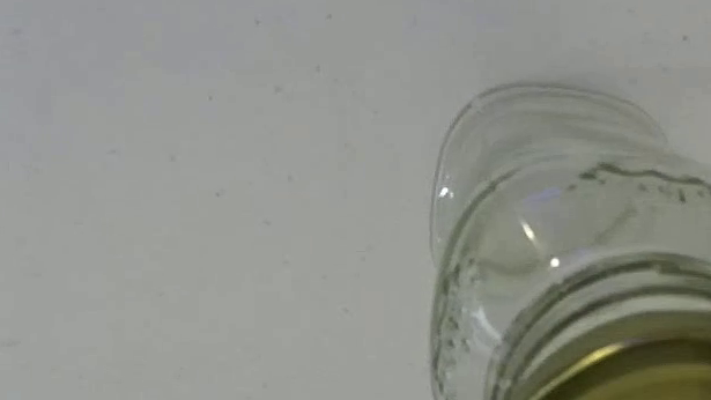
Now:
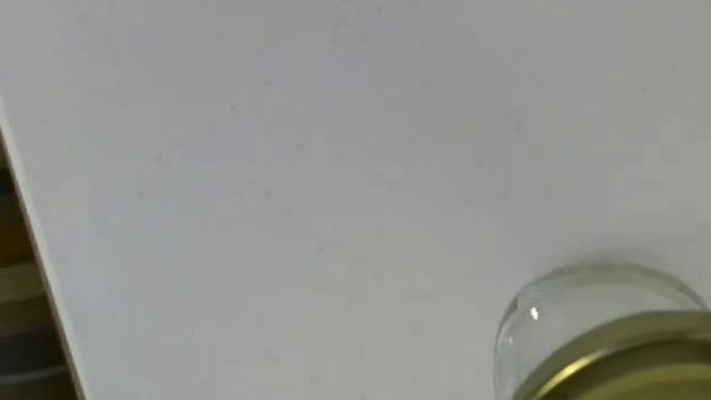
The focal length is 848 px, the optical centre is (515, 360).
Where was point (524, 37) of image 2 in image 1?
out of view
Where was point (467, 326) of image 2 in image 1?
[409, 153]
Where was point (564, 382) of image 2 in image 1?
moved
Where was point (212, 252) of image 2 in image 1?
[136, 16]
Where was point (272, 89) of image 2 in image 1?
out of view
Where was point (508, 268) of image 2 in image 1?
[465, 88]
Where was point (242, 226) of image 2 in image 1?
out of view
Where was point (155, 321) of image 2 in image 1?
[46, 97]
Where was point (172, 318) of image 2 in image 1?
[68, 95]
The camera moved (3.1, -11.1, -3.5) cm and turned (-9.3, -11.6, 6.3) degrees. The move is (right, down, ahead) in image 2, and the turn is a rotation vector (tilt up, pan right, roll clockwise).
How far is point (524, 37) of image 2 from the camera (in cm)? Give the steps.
Match in image 1: out of view, so can't triangulate
Depth by eye ≈ 27.0 cm
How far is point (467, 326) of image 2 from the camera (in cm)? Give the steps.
Match in image 1: (409, 153)
Lens distortion: small
Without the rotation = (409, 153) rotated by (9.3, 11.6, -6.3) degrees = (549, 6)
Disparity in y = 6 - 326 = -320 px
Pixels from centre = 6 - 360 = -354 px
Depth = (focal length × move down - pixels from centre × move ahead) / disparity = (848 × (-11.1) - (-354) × (-3.5)) / (-320) = (-9412.8 - 1239) / (-320) = -10651.8 / (-320) = 33.3 cm
